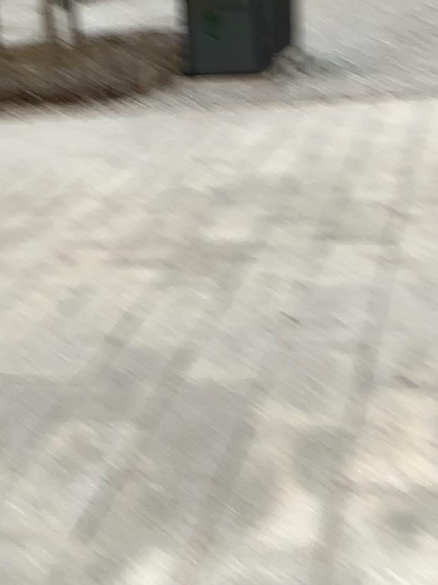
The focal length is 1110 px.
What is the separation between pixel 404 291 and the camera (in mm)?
4182

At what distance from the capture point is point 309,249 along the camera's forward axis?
4.67m

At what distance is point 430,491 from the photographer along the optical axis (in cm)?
285

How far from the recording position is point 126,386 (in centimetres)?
365

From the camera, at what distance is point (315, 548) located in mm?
2646

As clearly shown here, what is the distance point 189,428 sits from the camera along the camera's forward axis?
3.30 metres

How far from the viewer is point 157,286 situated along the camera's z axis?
4.50 meters

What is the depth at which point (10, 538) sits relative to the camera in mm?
2773
